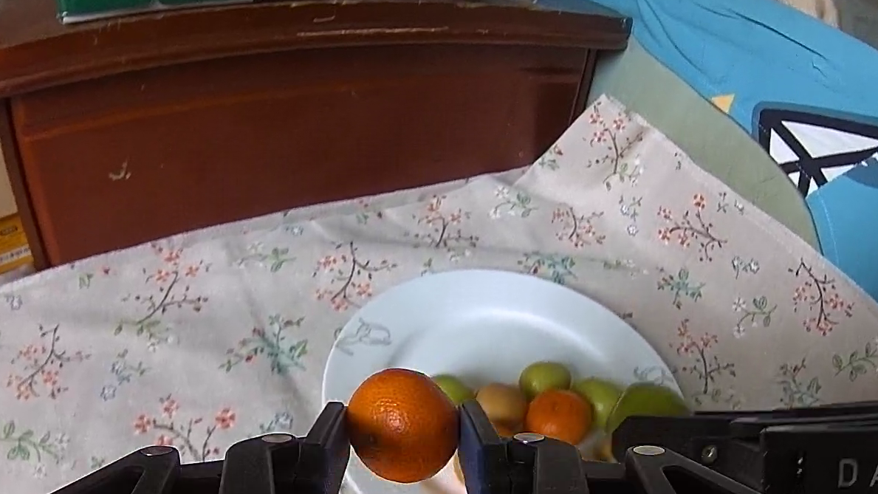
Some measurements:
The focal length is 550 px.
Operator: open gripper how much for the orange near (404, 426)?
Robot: Roughly 3.1 centimetres.
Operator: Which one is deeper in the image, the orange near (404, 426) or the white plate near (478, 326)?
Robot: My answer is the white plate.
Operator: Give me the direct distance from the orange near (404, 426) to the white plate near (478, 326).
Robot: Around 20.2 centimetres.
